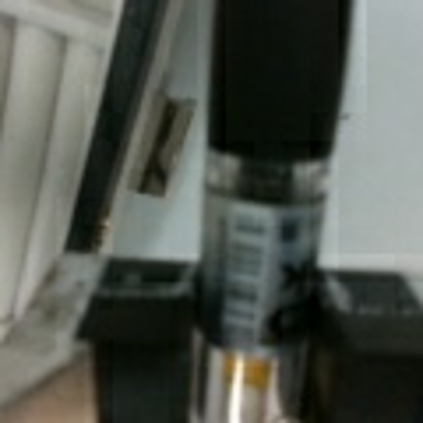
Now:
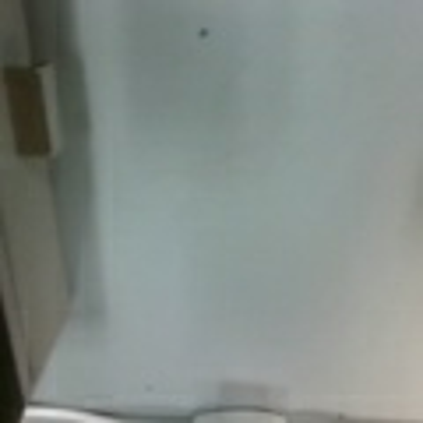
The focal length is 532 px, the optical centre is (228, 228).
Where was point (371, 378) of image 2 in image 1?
out of view
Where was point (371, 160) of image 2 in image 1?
out of view
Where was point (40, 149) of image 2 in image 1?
[147, 190]
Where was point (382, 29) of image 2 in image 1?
out of view
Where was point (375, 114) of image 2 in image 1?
out of view
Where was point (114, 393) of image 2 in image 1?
out of view
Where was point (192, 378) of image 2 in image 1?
out of view
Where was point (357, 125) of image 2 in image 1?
out of view
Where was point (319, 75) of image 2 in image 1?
out of view
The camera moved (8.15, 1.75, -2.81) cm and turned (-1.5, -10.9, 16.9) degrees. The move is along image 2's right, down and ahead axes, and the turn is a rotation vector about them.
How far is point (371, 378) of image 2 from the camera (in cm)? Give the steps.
Same point in image 1: out of view, so can't triangulate
Estimated depth ~ 32.8 cm
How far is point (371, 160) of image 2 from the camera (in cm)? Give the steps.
Same point in image 1: out of view, so can't triangulate
Estimated depth ~ 25.8 cm
